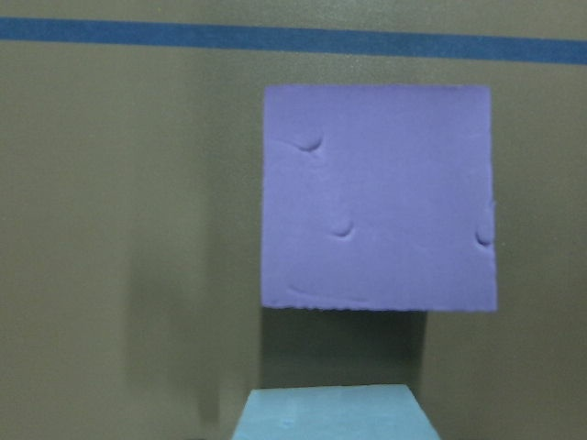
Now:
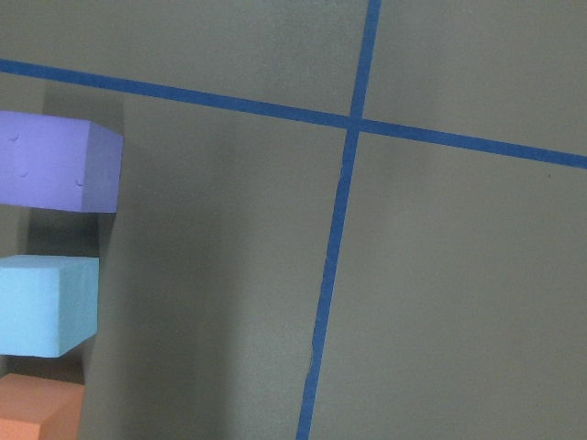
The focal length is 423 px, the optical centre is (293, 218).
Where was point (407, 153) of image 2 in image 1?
out of view
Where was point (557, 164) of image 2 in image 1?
out of view
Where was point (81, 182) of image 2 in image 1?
[487, 237]
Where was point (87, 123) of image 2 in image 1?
[485, 94]
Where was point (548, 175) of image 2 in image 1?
out of view
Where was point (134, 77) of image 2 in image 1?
[437, 30]
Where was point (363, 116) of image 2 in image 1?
out of view
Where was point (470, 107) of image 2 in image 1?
out of view
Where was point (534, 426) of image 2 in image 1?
out of view
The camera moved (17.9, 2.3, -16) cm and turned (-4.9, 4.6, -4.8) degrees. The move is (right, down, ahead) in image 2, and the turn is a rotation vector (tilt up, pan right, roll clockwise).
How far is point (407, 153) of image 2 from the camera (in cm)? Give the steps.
Same point in image 1: out of view, so can't triangulate
Estimated depth ≈ 34.2 cm
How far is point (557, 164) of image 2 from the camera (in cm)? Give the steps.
Same point in image 1: out of view, so can't triangulate
Estimated depth ≈ 34.6 cm
